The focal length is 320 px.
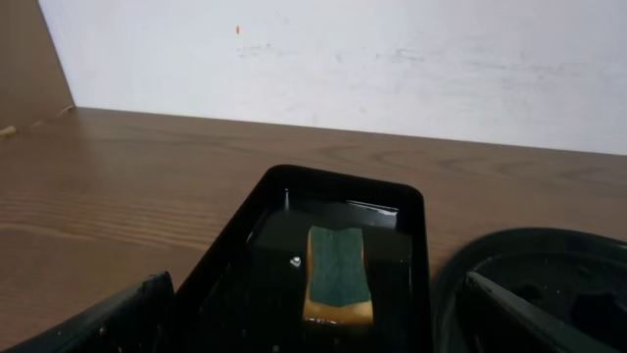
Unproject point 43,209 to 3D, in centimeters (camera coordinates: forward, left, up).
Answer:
(36.4, 31.6, -3.7)

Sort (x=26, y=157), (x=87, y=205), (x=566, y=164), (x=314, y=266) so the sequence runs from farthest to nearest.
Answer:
(x=566, y=164) > (x=26, y=157) > (x=87, y=205) > (x=314, y=266)

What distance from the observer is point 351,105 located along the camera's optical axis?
590mm

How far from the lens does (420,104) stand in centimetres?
57.7

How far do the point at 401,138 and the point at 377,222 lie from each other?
26.5cm

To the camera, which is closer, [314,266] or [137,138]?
[314,266]

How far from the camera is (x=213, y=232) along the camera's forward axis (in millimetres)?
347

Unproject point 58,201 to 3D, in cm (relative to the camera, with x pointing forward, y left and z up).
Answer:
(37.8, 31.0, -2.9)

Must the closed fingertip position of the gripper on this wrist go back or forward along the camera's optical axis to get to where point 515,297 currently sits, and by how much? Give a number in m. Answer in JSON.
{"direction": "back", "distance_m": 0.019}

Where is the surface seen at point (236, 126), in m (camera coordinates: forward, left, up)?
(0.599, 0.150, 0.094)

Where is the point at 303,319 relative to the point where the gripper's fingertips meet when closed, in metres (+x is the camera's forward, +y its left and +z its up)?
(0.166, 0.010, -0.083)

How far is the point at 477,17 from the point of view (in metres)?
0.498

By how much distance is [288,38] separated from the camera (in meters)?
0.539

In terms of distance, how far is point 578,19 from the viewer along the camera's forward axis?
0.492 meters

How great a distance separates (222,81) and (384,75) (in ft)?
0.968

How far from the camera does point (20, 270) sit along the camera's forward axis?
0.951 ft

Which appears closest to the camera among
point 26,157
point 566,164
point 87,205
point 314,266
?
point 314,266

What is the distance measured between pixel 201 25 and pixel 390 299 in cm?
52.2

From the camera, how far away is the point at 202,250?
32.5cm

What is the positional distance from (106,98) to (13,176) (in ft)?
0.860

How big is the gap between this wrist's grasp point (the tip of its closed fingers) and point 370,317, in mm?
180

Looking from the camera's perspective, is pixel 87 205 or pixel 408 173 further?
pixel 408 173

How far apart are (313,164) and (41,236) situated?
13.27 inches

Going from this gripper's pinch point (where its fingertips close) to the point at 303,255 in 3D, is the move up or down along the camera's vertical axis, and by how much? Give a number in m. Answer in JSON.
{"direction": "down", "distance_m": 0.046}

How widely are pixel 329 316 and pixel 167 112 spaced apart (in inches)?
21.46

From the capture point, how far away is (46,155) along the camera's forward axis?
47.0cm
